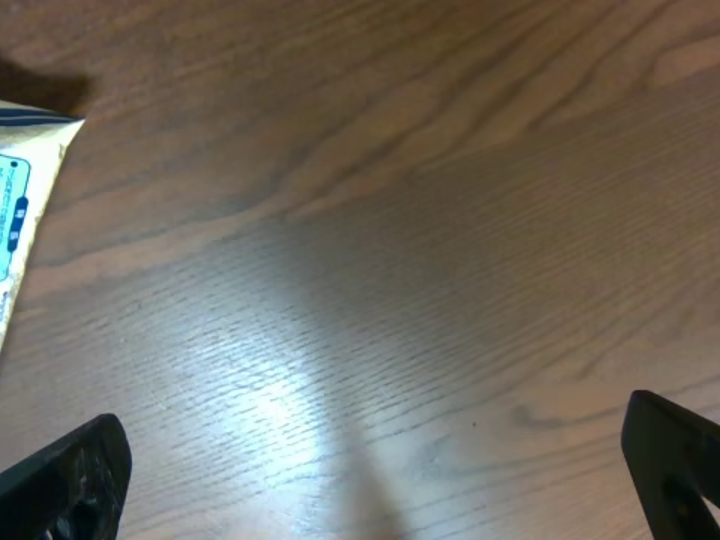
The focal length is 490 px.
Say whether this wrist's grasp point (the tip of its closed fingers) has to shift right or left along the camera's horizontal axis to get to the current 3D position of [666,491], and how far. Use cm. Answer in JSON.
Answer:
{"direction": "right", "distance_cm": 5.3}

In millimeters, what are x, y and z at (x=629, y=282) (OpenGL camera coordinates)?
(179, -8, -321)

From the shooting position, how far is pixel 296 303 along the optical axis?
0.284 metres

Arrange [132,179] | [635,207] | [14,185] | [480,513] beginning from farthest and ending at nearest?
[480,513] > [635,207] > [132,179] > [14,185]

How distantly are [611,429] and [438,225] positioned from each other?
21.7cm

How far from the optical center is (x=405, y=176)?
0.889 ft

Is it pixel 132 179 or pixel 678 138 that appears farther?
pixel 678 138

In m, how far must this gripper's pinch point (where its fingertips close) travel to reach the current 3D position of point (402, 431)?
0.245

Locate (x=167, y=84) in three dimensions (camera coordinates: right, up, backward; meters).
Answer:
(-0.093, 0.090, -0.235)

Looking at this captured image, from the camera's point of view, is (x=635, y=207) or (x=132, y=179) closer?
(x=132, y=179)

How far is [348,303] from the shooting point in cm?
29.0

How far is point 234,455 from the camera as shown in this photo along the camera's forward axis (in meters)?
0.309

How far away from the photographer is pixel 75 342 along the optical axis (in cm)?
26.8

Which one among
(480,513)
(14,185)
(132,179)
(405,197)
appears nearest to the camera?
(14,185)

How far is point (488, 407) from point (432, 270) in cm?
11.1

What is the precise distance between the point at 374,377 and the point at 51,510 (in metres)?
0.244

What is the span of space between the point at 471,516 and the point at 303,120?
30.6cm

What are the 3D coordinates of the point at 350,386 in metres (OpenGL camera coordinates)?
(-0.006, -0.073, -0.308)

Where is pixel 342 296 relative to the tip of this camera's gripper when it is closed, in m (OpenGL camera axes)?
(-0.010, 0.019, -0.193)

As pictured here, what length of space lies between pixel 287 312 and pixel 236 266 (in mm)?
40

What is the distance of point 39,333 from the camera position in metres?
0.263

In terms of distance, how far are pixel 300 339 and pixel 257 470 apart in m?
0.097

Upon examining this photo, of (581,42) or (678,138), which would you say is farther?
(678,138)

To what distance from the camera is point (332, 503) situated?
1.100ft

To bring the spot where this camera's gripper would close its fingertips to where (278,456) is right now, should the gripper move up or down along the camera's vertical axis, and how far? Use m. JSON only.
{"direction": "down", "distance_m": 0.086}

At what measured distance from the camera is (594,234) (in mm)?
305

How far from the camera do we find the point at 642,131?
0.944 feet
